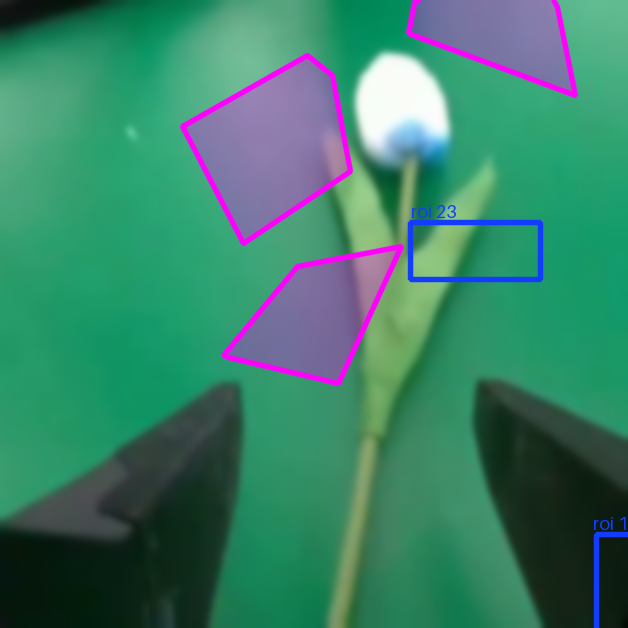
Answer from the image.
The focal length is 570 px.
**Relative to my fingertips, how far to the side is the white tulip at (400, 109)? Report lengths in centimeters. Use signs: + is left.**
-2.8

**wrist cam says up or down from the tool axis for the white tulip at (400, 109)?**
up

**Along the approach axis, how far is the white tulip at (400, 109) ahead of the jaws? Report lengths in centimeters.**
13.7

